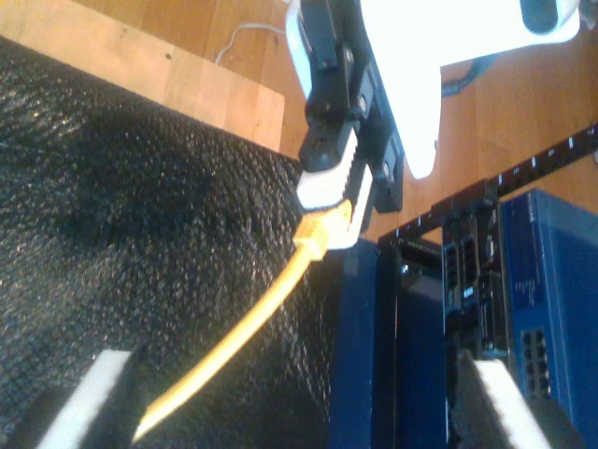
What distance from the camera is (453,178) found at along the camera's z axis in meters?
2.11

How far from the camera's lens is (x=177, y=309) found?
579 mm

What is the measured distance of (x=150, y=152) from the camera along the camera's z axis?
23.91 inches

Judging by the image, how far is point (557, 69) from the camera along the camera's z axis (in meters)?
2.72

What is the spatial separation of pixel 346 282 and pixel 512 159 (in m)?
1.80

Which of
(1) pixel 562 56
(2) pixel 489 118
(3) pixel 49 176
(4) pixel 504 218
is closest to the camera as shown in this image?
(3) pixel 49 176

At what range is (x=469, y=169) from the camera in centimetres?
217.0

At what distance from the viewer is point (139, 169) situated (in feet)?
1.95

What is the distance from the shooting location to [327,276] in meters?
0.68

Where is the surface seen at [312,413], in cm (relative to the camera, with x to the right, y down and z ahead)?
(0.7, 21.0, 62.7)

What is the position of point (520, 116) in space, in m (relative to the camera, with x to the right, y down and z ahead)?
(0.919, -0.452, 2.451)

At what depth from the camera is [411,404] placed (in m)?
0.69

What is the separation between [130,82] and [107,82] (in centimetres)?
13.0

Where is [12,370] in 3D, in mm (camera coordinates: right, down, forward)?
(-251, 127, 490)

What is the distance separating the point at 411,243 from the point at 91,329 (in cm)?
42.2

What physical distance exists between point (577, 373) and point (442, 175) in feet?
5.26

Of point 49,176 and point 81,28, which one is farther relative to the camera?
point 81,28

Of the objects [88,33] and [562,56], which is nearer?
[88,33]

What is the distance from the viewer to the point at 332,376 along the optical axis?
0.65 metres

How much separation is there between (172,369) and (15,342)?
14.2cm

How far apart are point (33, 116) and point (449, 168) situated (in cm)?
175.1

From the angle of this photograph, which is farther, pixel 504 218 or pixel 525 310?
pixel 504 218

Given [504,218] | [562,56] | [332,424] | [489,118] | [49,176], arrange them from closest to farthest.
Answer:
[49,176] < [504,218] < [332,424] < [489,118] < [562,56]
